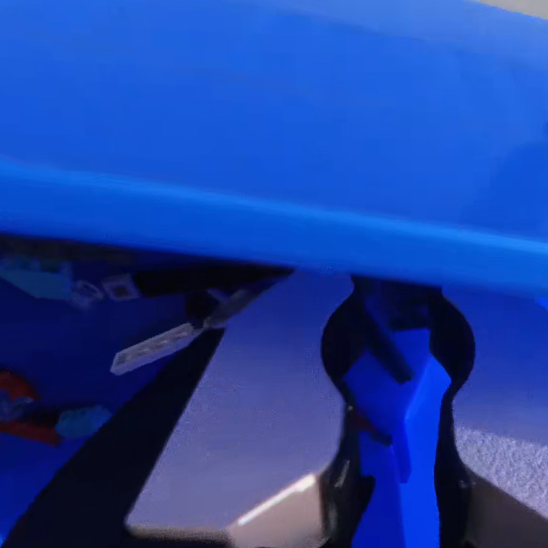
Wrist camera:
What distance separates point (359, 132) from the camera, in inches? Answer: ~1.9 in
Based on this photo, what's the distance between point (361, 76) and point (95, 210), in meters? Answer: ~0.034 m
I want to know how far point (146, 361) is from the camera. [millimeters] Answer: ~194 mm
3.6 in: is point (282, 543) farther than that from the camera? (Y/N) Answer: N
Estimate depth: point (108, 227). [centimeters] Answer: ~4.1 cm
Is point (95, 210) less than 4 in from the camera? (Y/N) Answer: Y
